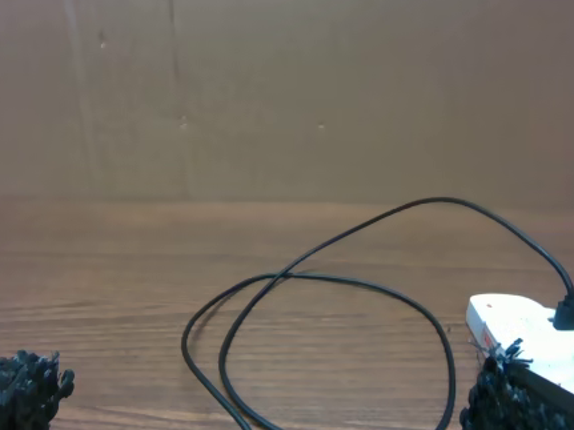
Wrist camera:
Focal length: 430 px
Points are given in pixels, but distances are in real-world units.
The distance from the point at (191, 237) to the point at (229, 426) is 28 cm.
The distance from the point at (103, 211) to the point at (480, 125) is 53 cm.
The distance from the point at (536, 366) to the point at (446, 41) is 41 cm.
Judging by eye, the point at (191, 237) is 54 cm from the camera.
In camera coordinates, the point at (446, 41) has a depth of 54 cm.
